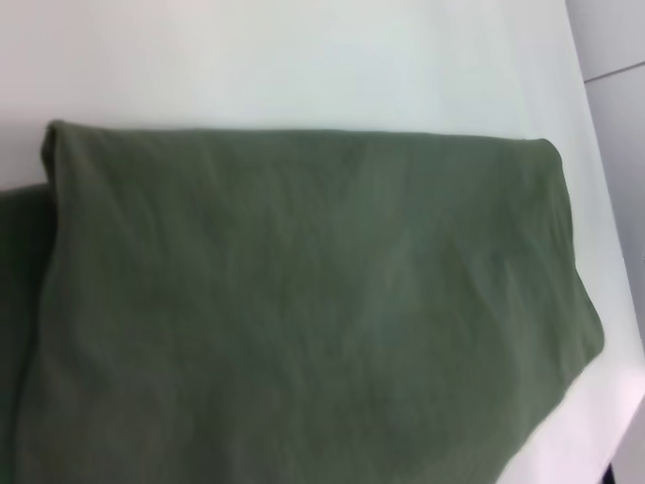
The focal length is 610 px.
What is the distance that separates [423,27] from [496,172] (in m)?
0.112

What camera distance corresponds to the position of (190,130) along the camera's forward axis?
0.232 metres

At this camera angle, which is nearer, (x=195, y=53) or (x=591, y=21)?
(x=195, y=53)

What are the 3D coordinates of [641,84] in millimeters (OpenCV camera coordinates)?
(393, -195, 749)

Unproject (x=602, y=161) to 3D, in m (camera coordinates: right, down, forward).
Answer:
(0.365, -0.107, 0.789)

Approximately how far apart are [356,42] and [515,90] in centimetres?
26.2

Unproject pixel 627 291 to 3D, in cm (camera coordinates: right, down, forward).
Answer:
(37.9, 5.6, 75.4)

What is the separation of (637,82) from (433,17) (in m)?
0.435

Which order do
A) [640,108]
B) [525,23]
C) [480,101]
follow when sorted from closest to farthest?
[480,101], [525,23], [640,108]

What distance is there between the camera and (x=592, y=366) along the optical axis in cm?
58.7

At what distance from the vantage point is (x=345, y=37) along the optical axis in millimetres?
342

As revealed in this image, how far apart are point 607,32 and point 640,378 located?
0.419 metres

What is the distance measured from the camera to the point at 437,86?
427 mm

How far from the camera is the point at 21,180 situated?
18.5 cm

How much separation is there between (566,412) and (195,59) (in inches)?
16.65

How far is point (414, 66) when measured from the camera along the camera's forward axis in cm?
40.4

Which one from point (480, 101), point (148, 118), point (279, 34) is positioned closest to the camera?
point (148, 118)

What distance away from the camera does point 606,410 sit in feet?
1.956

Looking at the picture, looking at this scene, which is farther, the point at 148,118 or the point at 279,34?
the point at 279,34

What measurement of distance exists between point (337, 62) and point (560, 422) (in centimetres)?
34.5

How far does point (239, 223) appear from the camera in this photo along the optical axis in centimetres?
22.6

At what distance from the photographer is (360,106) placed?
34.2 cm
